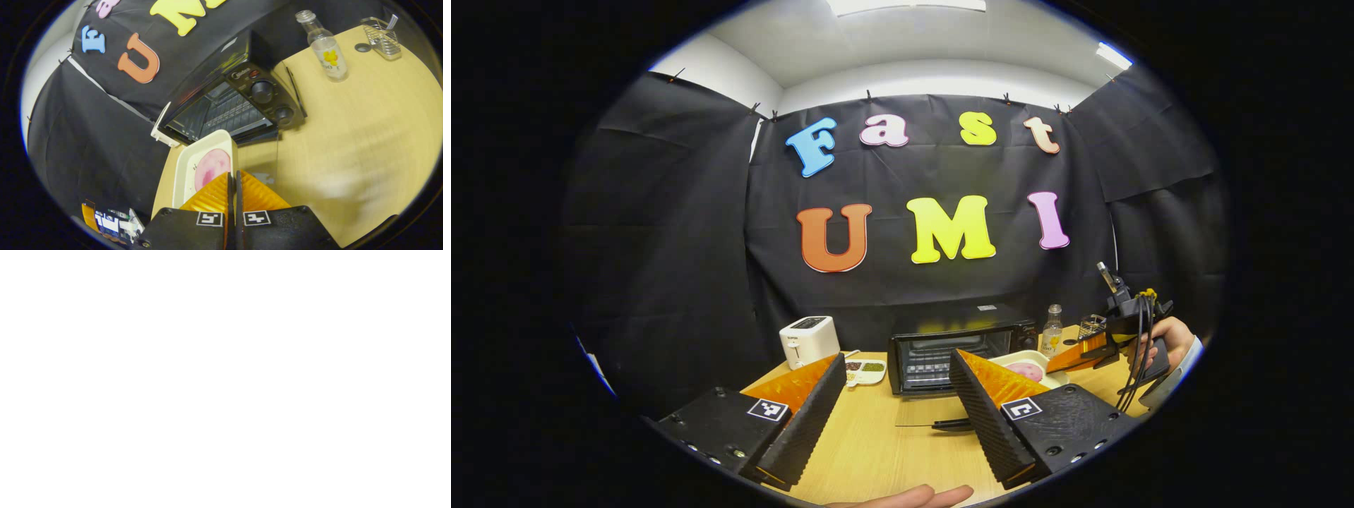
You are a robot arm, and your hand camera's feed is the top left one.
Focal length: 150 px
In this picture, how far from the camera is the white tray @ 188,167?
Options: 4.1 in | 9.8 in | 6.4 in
9.8 in
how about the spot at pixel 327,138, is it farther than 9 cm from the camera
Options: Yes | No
Yes
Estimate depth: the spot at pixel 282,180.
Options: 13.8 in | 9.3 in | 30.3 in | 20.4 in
9.3 in
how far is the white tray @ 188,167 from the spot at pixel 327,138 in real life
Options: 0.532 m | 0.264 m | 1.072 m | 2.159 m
0.264 m
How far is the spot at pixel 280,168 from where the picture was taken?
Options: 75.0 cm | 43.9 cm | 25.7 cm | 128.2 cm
25.7 cm
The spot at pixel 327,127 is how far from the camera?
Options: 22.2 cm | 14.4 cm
22.2 cm
